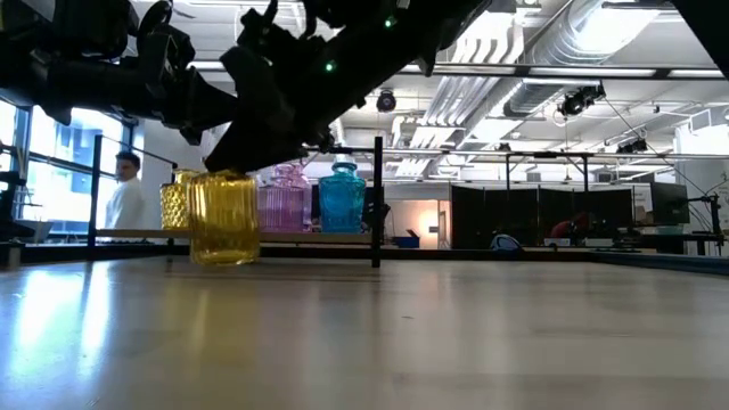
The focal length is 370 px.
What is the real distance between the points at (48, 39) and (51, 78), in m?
0.042
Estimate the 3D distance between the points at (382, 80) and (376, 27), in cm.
4.2
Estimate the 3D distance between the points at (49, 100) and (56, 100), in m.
0.006
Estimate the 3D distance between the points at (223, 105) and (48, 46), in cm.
18.3
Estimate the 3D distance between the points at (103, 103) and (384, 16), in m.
0.325
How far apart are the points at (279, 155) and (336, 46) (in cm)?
11.3
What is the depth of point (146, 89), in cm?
35.1
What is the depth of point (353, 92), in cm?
30.6
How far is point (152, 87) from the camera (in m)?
0.349
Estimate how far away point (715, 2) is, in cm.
35.7
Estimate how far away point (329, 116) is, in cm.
32.4
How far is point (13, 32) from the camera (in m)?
0.374
